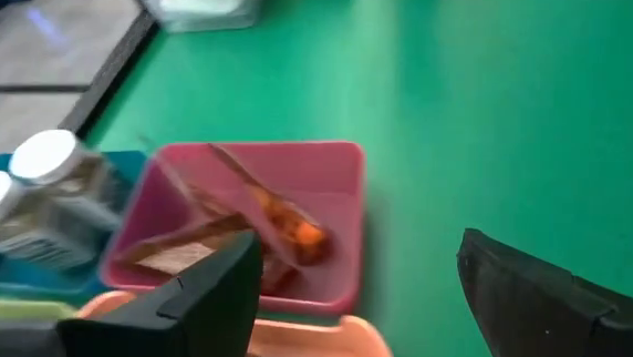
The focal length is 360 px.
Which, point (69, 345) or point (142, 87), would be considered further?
point (142, 87)

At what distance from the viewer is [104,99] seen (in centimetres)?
47.2

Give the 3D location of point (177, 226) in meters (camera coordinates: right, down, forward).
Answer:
(-0.126, 0.044, 0.327)

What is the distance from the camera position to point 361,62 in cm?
43.2

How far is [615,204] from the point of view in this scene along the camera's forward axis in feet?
0.92

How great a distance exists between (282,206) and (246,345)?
0.611ft

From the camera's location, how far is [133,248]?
0.896ft

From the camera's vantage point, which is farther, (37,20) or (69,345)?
(37,20)

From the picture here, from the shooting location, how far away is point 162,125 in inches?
17.22

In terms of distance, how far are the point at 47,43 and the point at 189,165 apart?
2.66 m

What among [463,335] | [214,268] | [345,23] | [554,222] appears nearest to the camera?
[214,268]

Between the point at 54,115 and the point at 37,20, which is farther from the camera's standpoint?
the point at 37,20

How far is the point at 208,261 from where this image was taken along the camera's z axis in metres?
0.08

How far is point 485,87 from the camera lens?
37.5 cm

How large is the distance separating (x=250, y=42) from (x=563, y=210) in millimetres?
419

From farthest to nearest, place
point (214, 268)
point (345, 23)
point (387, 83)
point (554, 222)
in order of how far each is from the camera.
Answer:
point (345, 23)
point (387, 83)
point (554, 222)
point (214, 268)

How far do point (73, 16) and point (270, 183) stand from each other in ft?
9.33

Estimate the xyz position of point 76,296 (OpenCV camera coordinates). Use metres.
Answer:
(-0.170, 0.084, 0.255)

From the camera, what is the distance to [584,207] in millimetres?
283

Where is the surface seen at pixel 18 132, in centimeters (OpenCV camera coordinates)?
(-152.7, -23.5, 186.6)

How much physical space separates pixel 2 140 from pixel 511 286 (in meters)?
2.42

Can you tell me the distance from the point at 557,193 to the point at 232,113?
1.116 feet

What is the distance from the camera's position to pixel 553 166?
0.31 meters
